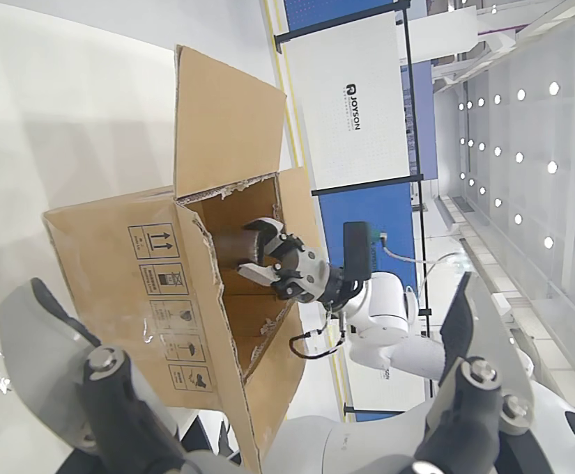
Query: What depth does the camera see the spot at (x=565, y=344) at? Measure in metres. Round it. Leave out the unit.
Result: 5.1
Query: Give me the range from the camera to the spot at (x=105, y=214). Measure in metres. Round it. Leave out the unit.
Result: 0.3
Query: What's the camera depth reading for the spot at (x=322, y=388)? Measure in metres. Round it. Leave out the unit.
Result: 3.5
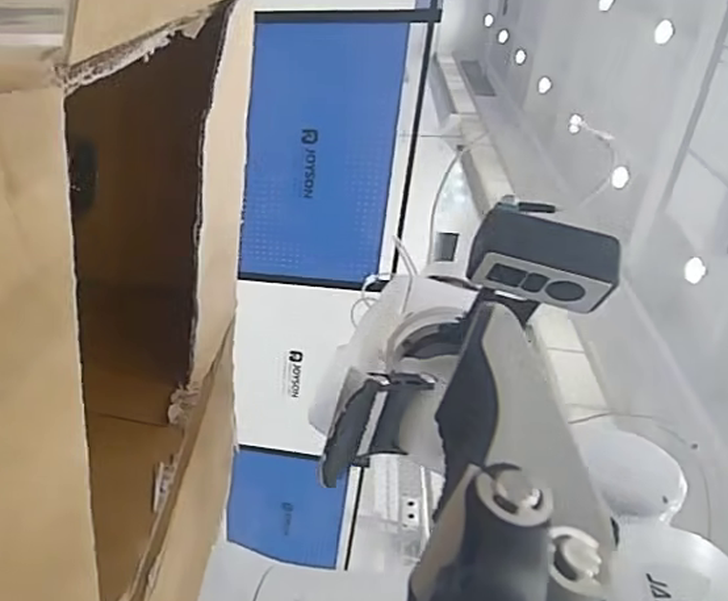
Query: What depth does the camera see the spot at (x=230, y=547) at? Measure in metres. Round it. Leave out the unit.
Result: 0.6
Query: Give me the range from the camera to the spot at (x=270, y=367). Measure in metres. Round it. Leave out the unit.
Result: 4.0
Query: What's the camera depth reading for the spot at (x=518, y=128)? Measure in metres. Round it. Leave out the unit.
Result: 7.7
